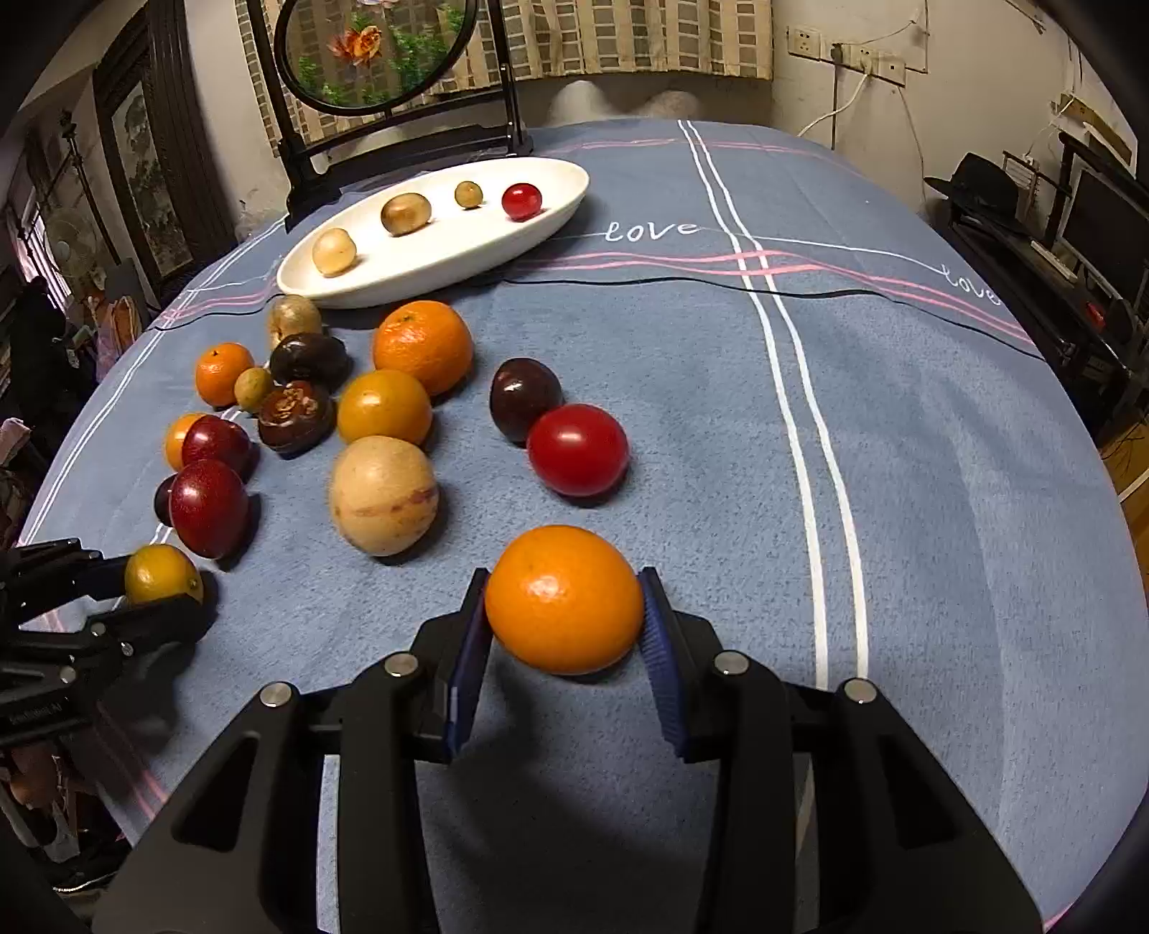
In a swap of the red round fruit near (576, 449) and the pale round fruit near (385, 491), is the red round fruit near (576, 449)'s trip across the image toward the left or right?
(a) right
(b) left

b

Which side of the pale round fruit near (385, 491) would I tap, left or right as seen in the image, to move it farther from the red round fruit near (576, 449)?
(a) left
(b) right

b

